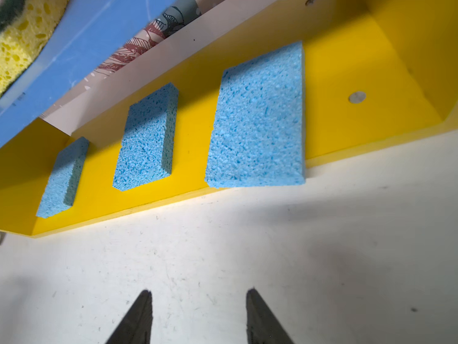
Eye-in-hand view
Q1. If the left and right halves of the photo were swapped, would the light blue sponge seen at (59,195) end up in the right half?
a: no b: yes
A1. b

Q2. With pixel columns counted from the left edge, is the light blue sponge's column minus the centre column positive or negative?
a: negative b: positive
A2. a

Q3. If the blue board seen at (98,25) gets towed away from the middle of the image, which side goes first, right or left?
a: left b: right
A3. a

